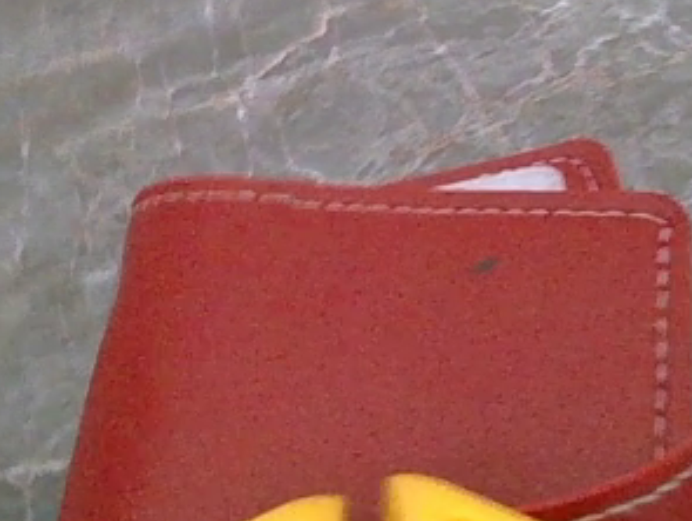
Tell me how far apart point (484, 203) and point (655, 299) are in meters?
0.026

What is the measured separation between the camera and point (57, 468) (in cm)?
14.6

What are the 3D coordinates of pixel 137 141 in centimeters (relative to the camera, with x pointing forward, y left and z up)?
(17.5, 4.0, 2.3)

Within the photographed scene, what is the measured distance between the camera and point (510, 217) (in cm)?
12.3

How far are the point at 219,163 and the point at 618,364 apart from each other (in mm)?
85

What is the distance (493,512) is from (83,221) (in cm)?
10.7

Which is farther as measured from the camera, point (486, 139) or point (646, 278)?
point (486, 139)

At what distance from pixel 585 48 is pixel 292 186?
2.45 inches

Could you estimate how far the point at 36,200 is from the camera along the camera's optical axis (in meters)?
0.175

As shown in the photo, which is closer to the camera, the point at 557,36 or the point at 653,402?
the point at 653,402

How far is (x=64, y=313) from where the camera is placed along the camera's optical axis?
0.525ft

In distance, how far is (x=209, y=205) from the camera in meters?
0.133

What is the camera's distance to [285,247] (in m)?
0.127

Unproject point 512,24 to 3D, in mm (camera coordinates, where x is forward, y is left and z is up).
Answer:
(165, -31, 43)

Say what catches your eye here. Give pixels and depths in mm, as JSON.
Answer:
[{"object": "card holder", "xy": [397, 334], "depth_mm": 119}]

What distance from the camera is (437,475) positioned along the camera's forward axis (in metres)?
0.110

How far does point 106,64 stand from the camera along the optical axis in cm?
18.8

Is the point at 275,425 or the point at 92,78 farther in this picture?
the point at 92,78
